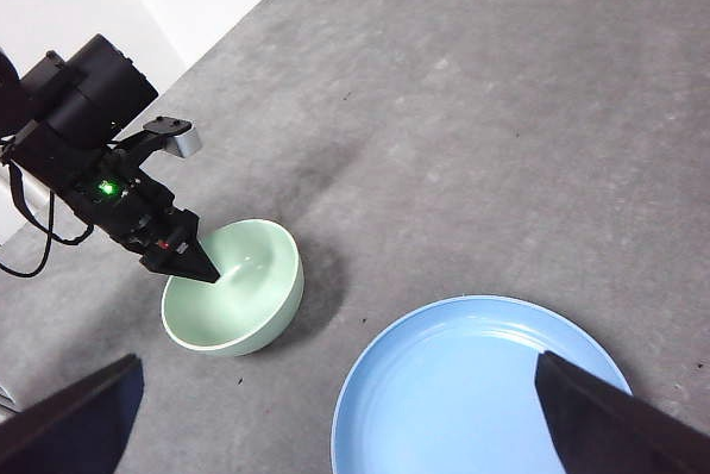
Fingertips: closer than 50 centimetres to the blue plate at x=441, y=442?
Yes
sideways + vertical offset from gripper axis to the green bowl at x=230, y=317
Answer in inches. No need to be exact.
To line the gripper up with the green bowl at x=230, y=317 in its own frame, it should move 4 inches to the left and 7 inches down.
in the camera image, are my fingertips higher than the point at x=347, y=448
Yes.
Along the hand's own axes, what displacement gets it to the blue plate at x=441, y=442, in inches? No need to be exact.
Shift 3 inches to the right, 8 inches down and 8 inches forward.
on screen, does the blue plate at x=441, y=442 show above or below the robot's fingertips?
The blue plate at x=441, y=442 appears below the robot's fingertips in the camera image.
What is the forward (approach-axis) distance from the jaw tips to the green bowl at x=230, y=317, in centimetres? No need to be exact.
36 centimetres more.
